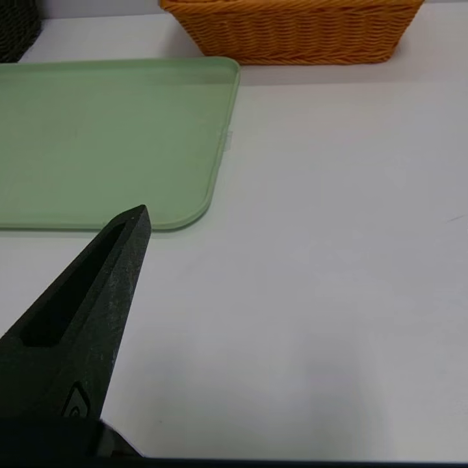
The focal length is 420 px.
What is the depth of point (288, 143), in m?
0.406
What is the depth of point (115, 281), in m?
0.094
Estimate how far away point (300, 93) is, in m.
0.459
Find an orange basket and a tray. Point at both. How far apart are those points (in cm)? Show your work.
Orange basket: at (259, 31), depth ~ 45.6 cm
Tray: at (42, 145), depth ~ 42.9 cm
Gap in the image plane ~ 25.6 cm
Depth gap = 45.6 - 42.9 = 2.7 cm
Straight-line distance = sqrt(gap in the image plane**2 + depth gap**2) = sqrt(25.6**2 + 2.7**2) = 25.7 cm
